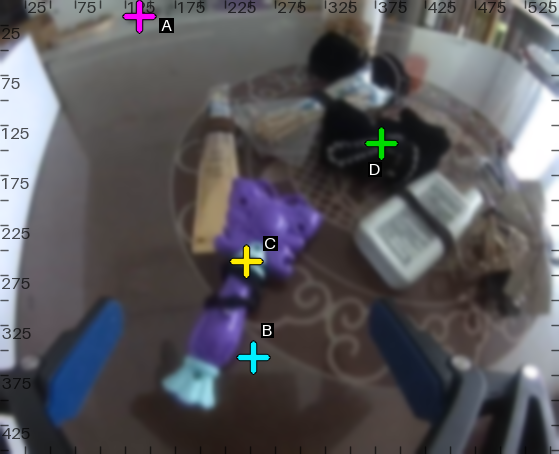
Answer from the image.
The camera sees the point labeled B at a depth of thirteen centimetres.
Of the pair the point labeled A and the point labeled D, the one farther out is the point labeled A.
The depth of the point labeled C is fourteen centimetres.
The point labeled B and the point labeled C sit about five centimetres from each other.
